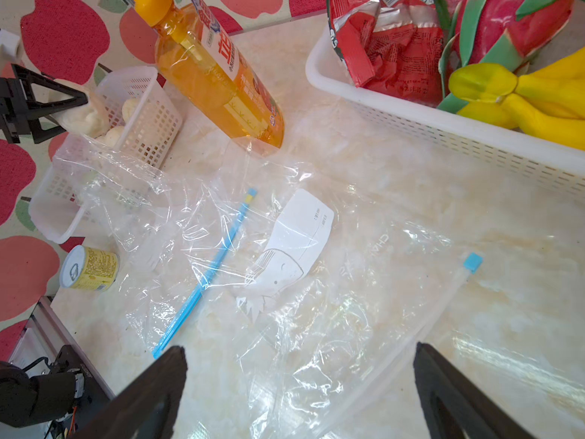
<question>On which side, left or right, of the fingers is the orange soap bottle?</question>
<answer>Left.</answer>
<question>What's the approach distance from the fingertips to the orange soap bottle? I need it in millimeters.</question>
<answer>259 millimetres.</answer>
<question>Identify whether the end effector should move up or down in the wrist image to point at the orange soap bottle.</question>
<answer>Up.</answer>
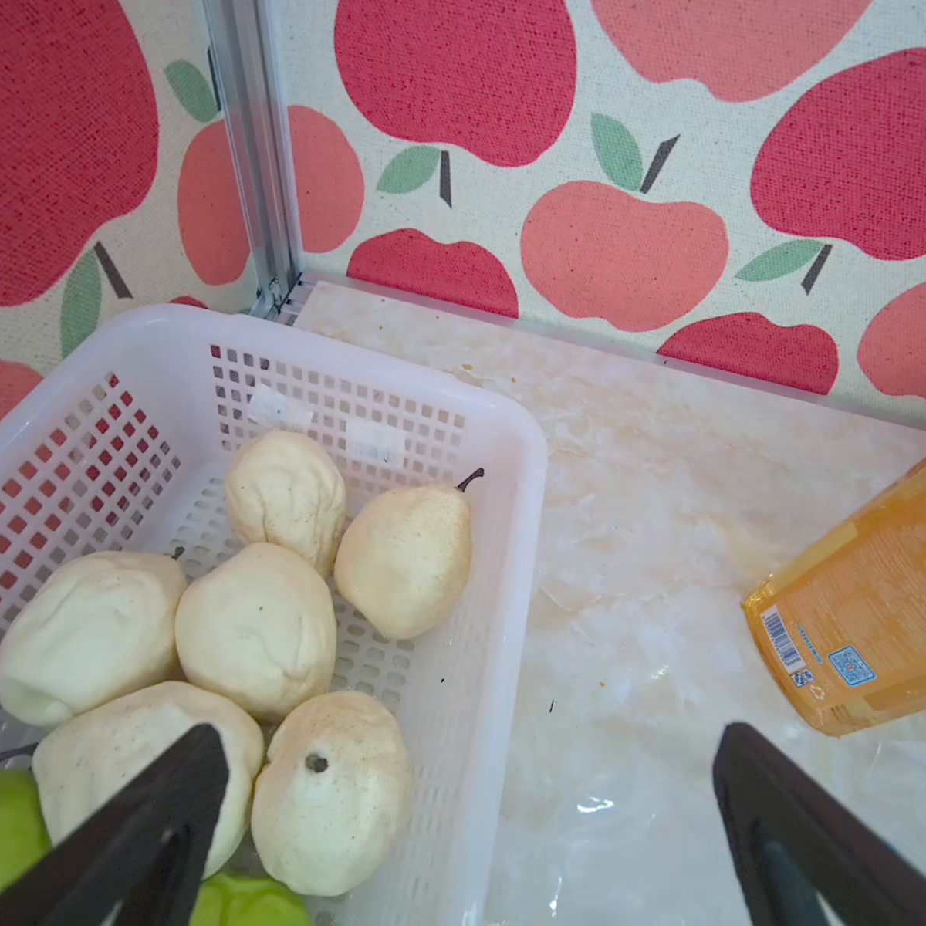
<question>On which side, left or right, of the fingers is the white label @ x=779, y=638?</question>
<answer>Right.</answer>
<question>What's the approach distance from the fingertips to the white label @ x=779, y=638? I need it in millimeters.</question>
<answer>185 millimetres.</answer>
